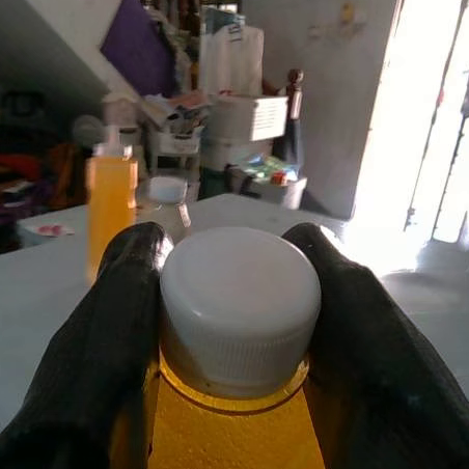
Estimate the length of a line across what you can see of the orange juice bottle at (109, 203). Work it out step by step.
True size ≈ 5.0 cm
Opposite edges: (88, 203), (135, 204)
Apparent size = √((135 - 88)² + (204 - 203)²) = 47 px
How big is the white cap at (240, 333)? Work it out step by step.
True size ≈ 3.1 cm
Opposite edges: (240, 227), (240, 397)
Apparent size = 397 - 227 = 170 px
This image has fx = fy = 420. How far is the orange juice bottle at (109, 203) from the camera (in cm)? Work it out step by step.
Distance from the camera = focal length × true size / apparent size = 420 × 5.0 / 47 = 44.7 cm
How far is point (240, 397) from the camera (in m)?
0.07
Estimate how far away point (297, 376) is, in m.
0.07
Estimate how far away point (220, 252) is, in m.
0.08
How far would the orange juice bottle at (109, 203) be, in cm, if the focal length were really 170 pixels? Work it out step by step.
Distance from the camera = focal length × true size / apparent size = 170 × 5.0 / 47 = 18.1 cm
